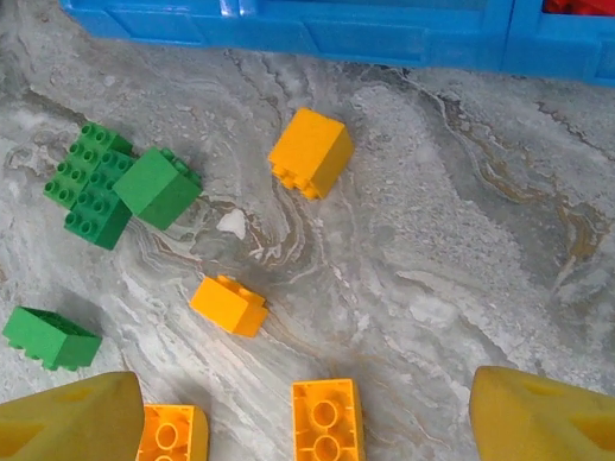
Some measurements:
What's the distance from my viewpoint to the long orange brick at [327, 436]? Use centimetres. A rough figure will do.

23 centimetres

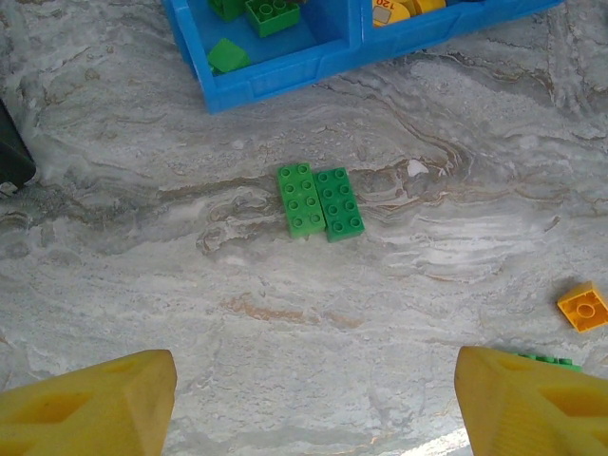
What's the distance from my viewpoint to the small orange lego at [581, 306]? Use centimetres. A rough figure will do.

34 centimetres

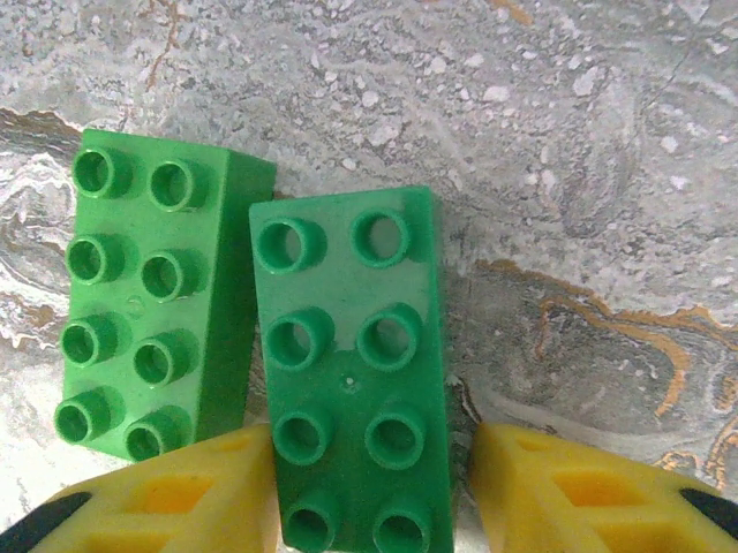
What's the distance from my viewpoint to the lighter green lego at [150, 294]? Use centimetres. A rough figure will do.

8 centimetres

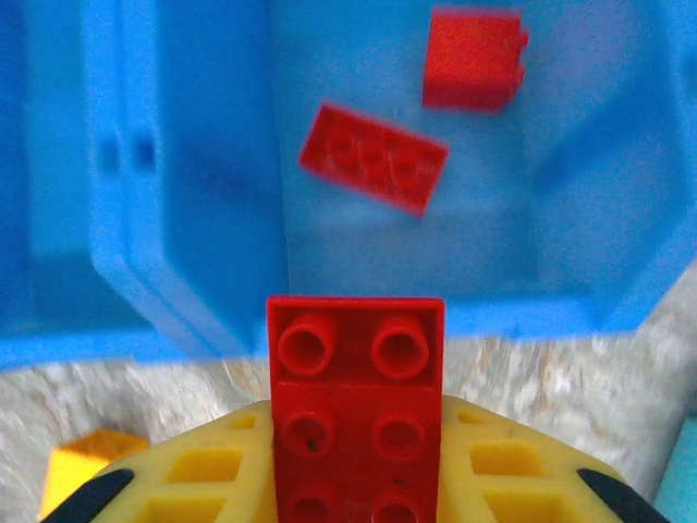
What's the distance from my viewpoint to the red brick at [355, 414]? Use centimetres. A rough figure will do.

7 centimetres

